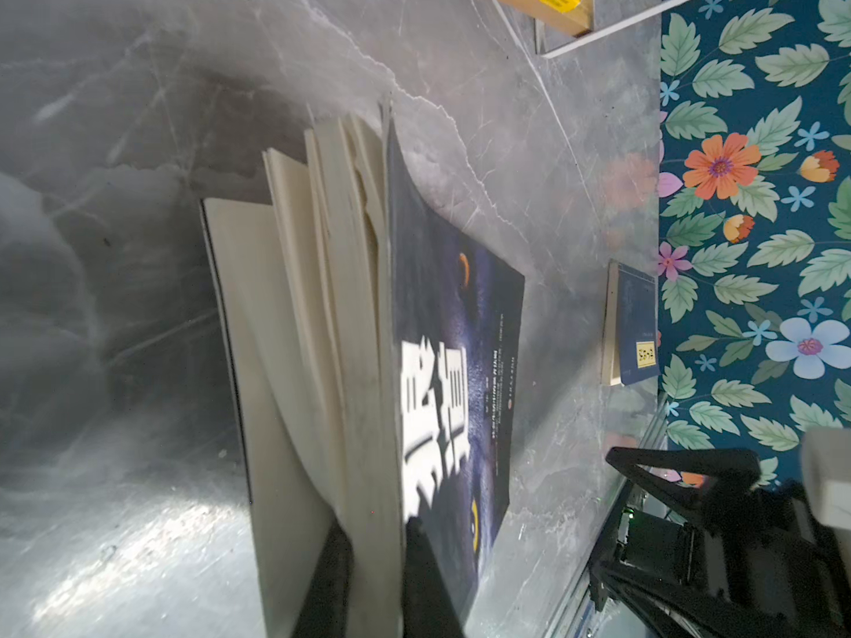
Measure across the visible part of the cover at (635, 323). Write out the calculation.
Real size ≈ 13.0 cm
Endpoints: (635, 269), (637, 381)
Apparent size = √((637 - 635)² + (381 - 269)²) = 112 px
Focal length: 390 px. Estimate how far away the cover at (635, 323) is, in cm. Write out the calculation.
Depth = focal length · real size / apparent size = 390 · 13.0 / 112 = 45.3 cm
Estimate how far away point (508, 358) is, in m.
0.272
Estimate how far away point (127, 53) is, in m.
0.112
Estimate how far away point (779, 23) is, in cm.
50.7
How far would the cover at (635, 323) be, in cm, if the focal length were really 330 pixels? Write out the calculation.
Depth = focal length · real size / apparent size = 330 · 13.0 / 112 = 38.3 cm
